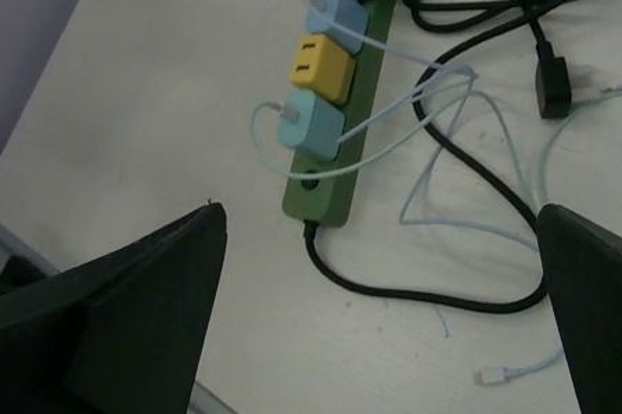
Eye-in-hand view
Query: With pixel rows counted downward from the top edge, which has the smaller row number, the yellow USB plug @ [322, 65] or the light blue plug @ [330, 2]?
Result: the light blue plug
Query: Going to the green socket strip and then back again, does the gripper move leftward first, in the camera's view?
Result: yes
